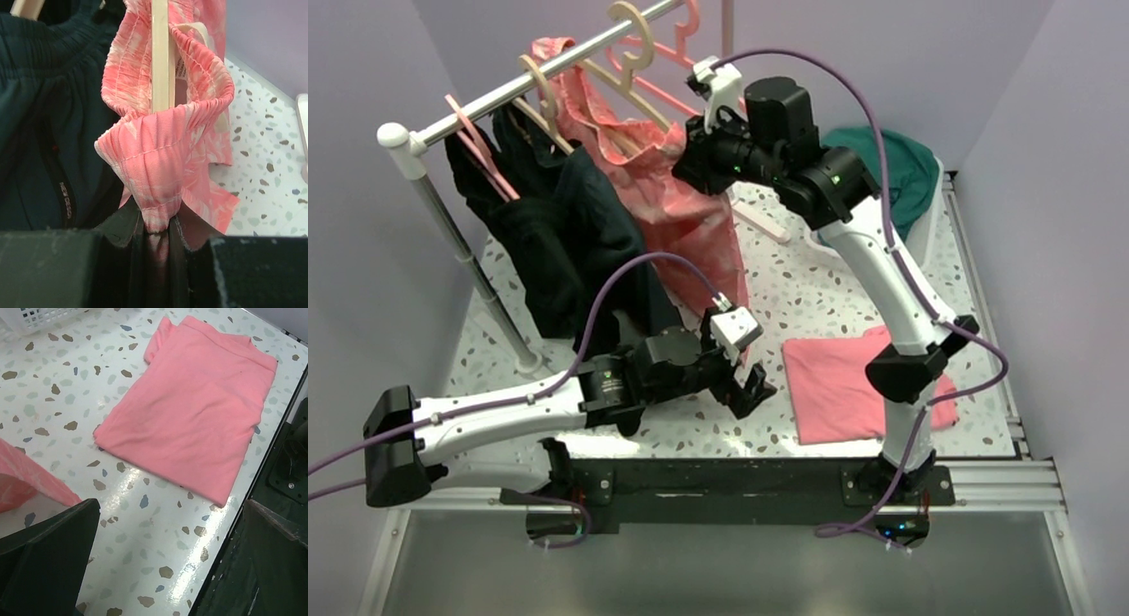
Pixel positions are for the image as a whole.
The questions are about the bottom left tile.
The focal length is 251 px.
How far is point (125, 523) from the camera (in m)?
0.34
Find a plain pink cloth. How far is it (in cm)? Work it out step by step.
Location: (193, 417)
Opposite edges: (141, 377), (253, 431)
Size in pixels = √((253 - 141)² + (431 - 377)²) = 124 px
True size ≈ 20.4 cm
Depth = focal length × true size / size in pixels = 251 × 20.4 / 124 = 41.3 cm
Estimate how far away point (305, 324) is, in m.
0.55
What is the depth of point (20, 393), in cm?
37.3
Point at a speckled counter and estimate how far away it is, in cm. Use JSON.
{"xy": [58, 391], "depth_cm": 38.5}
